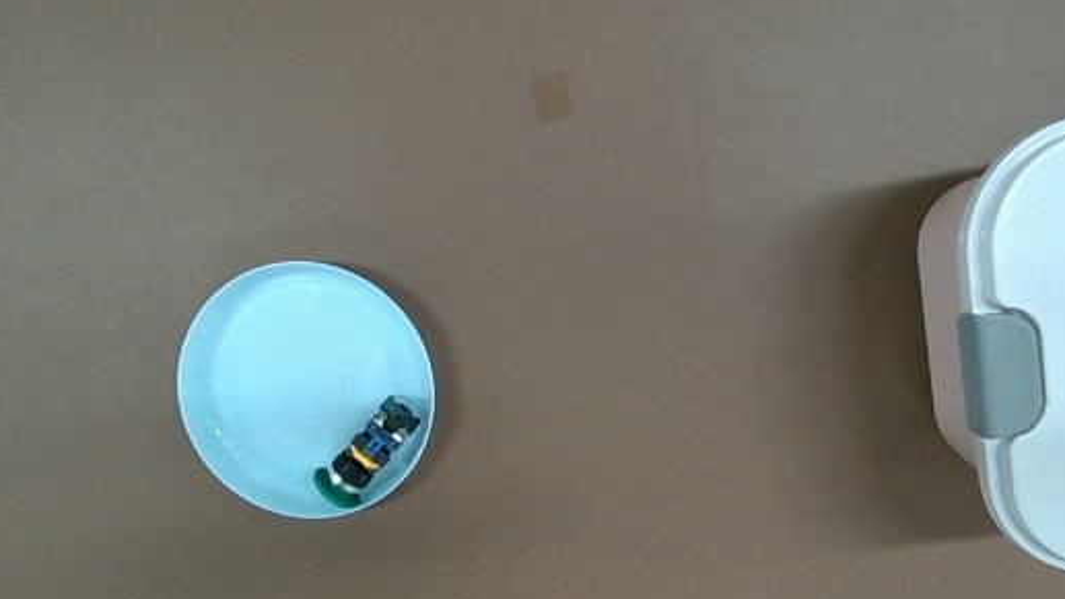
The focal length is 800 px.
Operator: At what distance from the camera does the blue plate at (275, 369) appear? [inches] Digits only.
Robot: 22.7
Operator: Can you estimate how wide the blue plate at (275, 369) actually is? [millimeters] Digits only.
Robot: 188
